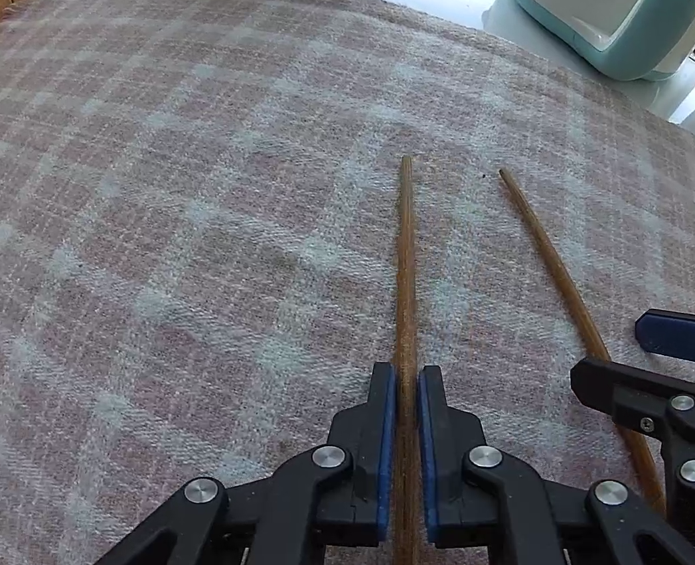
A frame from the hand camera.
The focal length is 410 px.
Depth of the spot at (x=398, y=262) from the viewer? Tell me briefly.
Somewhere near 14.5 centimeters.
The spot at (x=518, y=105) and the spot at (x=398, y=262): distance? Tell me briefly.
About 11.9 centimeters apart.
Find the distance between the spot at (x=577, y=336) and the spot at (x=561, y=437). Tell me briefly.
It comes to 4.0 centimeters.
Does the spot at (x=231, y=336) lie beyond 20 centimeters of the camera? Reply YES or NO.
NO
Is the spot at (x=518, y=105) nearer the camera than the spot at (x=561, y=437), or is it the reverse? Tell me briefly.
Should be the spot at (x=561, y=437).
